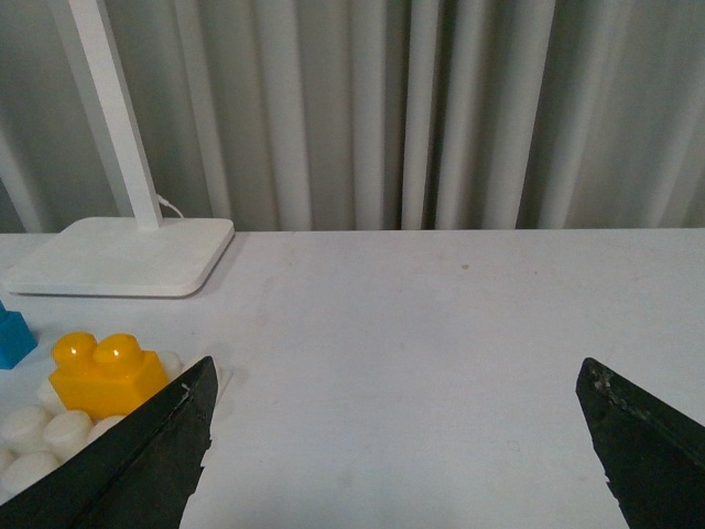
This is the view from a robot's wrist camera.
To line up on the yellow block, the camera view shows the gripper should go down.
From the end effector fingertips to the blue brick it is 38.8cm.
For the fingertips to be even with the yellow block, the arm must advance 11.9cm.
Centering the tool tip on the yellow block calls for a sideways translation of 16.0cm to the left.
